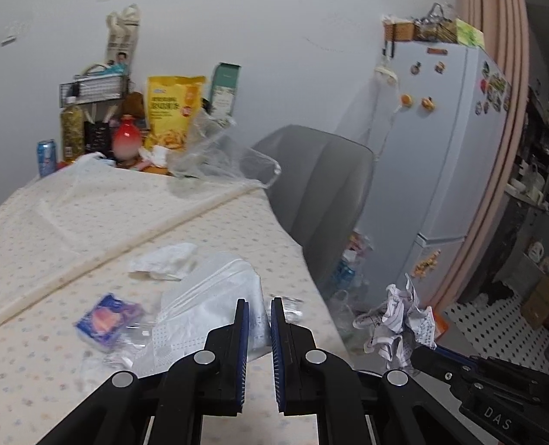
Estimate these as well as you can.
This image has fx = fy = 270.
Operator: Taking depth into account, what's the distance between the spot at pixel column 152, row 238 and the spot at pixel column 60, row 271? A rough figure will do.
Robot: 17 centimeters
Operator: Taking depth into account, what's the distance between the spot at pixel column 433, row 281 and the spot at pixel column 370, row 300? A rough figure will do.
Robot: 37 centimeters
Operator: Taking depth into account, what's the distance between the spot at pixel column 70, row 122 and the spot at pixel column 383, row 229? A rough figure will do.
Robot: 138 centimeters
